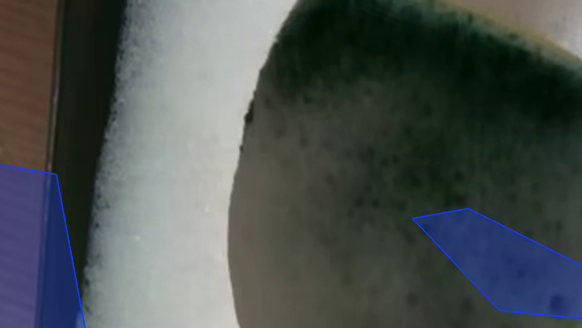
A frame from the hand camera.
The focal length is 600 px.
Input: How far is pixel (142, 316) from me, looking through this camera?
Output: Around 0.174 meters
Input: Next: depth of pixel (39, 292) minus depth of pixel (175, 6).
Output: Around 0.057 meters
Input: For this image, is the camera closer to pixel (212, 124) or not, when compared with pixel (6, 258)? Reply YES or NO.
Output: YES
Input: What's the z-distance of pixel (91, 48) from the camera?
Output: Around 0.151 meters
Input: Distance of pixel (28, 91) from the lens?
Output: Around 0.172 meters
